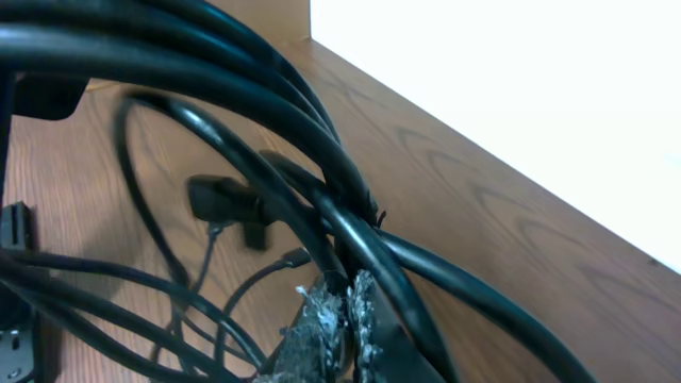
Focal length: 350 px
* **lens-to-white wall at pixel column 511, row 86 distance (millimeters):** 589
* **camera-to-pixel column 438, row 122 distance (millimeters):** 743
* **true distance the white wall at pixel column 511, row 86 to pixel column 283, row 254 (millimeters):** 472
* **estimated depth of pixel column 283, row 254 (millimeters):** 492
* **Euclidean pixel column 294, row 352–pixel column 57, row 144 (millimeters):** 814
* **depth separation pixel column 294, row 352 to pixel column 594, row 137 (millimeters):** 451
